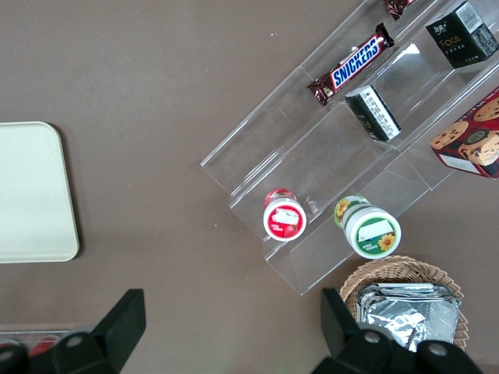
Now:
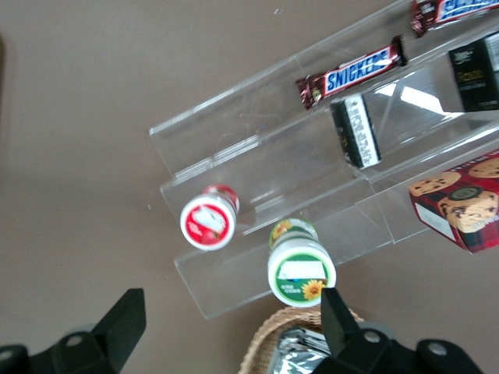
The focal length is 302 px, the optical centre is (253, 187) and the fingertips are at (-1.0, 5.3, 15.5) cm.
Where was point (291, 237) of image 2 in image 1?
[356, 209]
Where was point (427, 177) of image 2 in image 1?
[442, 131]
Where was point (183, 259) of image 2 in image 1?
[271, 253]
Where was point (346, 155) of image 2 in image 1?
[371, 134]
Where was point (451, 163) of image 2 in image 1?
[456, 113]
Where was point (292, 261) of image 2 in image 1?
[365, 226]
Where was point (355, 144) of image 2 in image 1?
[377, 124]
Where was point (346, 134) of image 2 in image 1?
[368, 118]
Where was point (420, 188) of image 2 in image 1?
[440, 141]
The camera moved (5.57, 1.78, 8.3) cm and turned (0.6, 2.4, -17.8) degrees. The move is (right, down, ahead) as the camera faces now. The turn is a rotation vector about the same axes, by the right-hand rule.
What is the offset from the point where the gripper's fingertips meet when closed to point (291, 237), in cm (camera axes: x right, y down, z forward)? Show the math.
In image 1: (356, 209)
Lens distortion: small
With the camera's turn undone = (356, 209) rotated by (-0.6, -2.4, 17.8) degrees = (330, 240)
Disparity in x = 330 − 291 = 39 px
Pixels from centre = 330 − 253 = 77 px
Depth = (focal length × move right − pixels from centre × move ahead) / disparity = (302 × 5.57 − 77 × 8.3) / 39 = (1682.14 − 639.1) / 39 = 1043.04 / 39 = 26.7 cm
Right of the camera = (x − centre x) × depth / focal length = (291 − 253) × 26.7 / 302 = 3.4 cm
Down from the camera = (y − centre y) × depth / focal length = (237 − 187) × 26.7 / 302 = 4.4 cm
From the fingertips = (right, down, depth) − fingertips = (3.4, 4.4, 26.7) − (-1.0, 5.3, 15.5) = (4.4, -0.9, 11.2) cm
Is that point where the fingertips would close? no
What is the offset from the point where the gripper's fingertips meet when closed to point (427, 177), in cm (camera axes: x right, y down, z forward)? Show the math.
In image 1: (442, 131)
Lens distortion: small, but the shift is too small to rely on once the turn is undone
Depth ≈ 30.5 cm
Right of the camera ≈ 17.8 cm
Down from the camera ≈ -1.0 cm
From the fingertips = (right, down, depth) − fingertips = (17.8, -1.0, 30.5) − (-1.0, 5.3, 15.5) = (18.8, -6.3, 15.0) cm
Is that point where the fingertips would close? no
